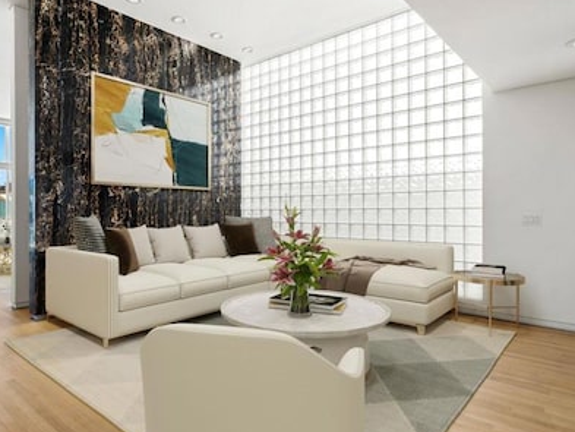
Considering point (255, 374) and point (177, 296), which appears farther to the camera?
point (177, 296)

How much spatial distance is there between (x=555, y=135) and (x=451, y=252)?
4.45 ft

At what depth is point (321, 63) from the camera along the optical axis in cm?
517

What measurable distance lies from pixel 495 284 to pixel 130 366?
3157mm

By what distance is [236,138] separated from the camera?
564 centimetres

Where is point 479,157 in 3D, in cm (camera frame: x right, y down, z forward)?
(187, -59, 412)

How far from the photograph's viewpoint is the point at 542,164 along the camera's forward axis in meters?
3.81

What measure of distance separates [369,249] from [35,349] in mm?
3219

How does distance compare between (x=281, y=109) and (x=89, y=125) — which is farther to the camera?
(x=281, y=109)

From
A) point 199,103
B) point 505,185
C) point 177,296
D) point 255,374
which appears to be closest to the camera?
point 255,374

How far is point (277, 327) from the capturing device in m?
2.14

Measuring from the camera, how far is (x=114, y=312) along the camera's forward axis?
2874mm

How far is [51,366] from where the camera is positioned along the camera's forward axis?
8.17 feet

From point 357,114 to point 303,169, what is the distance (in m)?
0.99

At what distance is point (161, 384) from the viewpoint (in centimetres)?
115

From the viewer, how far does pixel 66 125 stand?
366 centimetres

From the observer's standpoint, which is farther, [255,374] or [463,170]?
[463,170]

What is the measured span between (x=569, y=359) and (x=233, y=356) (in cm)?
293

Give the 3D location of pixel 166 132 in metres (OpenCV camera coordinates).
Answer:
(-1.46, -0.99, 4.58)

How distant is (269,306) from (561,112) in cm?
314

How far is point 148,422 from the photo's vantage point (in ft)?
3.94

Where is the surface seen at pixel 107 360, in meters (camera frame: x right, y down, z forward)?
(-1.23, 0.98, 2.63)

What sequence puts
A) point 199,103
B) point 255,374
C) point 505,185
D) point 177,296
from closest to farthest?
point 255,374, point 177,296, point 505,185, point 199,103
